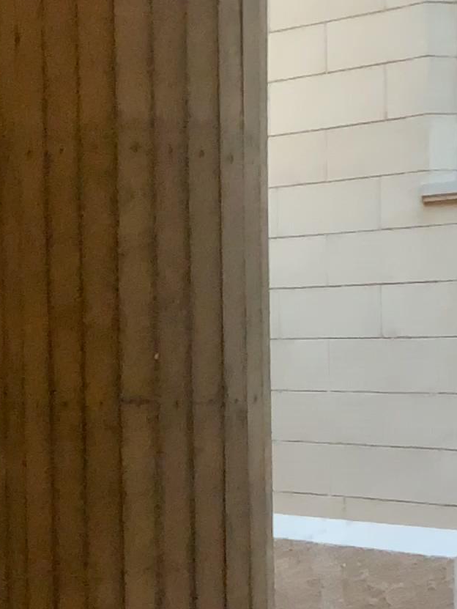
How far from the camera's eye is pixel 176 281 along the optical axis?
200cm

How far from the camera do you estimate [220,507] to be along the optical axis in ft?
6.68

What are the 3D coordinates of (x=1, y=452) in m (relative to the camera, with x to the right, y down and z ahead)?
(-0.41, 0.27, 2.08)

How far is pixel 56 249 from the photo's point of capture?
79.1 inches

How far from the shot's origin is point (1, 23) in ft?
6.76

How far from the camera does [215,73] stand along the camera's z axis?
204 cm

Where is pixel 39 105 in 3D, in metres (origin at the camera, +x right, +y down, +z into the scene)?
(-0.33, -0.34, 2.03)

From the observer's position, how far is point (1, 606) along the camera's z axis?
6.75 feet

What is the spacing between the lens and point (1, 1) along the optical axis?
2058 millimetres

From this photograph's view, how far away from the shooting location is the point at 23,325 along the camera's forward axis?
2.03 metres

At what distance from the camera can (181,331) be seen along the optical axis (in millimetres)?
1999

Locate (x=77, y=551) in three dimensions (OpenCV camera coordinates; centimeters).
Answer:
(-26, 43, 199)
